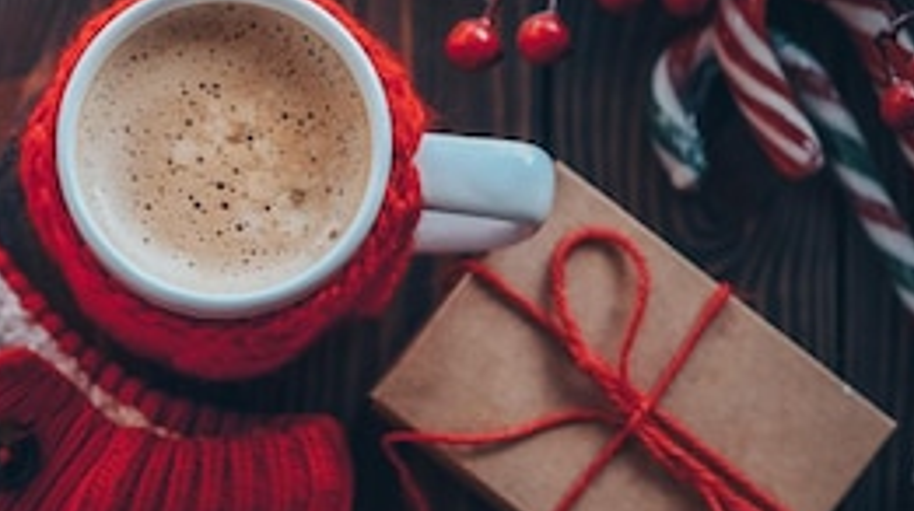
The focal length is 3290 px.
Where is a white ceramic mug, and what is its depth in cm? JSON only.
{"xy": [257, 152], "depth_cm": 81.7}
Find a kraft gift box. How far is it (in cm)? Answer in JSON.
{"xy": [611, 456], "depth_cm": 85.5}
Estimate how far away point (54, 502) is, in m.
0.84
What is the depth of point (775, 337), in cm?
86.3
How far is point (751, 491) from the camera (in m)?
0.85
